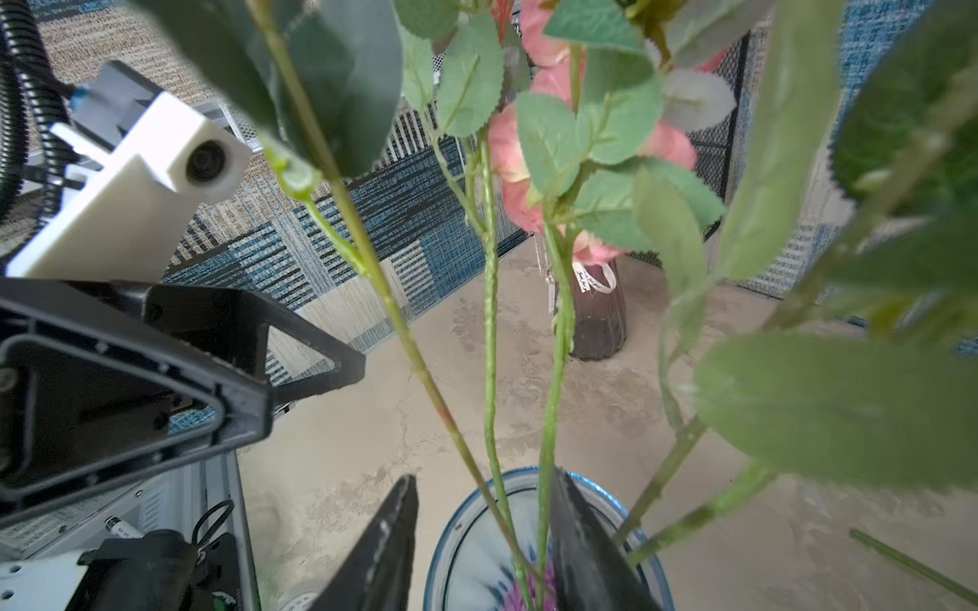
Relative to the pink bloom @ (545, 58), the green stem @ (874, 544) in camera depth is farther.
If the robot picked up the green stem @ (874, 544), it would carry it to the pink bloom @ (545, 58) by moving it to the left in the frame.
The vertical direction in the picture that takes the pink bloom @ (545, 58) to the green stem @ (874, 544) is down.
